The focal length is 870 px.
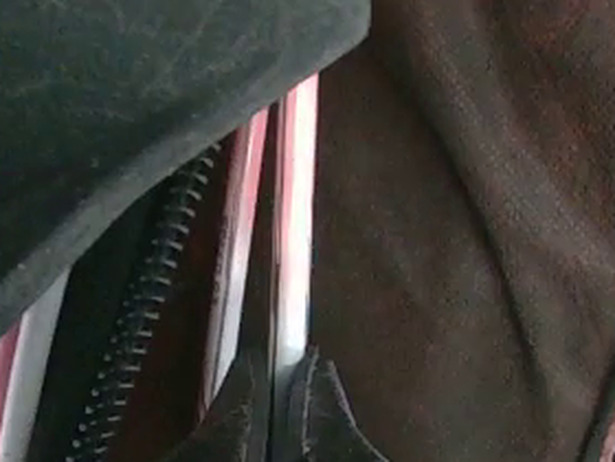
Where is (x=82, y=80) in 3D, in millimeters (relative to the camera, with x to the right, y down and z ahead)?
(-15, -10, 57)

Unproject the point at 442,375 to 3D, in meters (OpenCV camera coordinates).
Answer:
(0.033, 0.036, 0.211)

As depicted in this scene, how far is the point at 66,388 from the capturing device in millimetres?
78

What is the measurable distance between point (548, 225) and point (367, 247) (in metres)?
0.043

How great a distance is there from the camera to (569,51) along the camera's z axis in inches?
7.75

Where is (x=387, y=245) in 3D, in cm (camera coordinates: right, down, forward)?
(1.9, 0.4, 20.7)

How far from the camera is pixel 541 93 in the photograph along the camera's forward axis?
0.201m

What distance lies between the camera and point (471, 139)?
20.2 centimetres

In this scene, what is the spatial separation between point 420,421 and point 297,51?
0.156m

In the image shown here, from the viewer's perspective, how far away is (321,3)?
7.0 centimetres

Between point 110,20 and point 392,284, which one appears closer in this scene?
point 110,20

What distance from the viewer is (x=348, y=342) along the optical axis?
20.6cm

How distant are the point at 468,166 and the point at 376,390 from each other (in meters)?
0.058

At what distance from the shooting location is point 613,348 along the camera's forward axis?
21.3 centimetres

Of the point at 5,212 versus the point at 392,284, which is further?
the point at 392,284

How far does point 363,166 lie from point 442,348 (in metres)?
0.049

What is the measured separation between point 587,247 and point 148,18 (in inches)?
6.58

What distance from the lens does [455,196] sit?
8.13 inches

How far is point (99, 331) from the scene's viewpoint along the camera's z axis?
0.252 ft

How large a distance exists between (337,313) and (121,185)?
146 millimetres
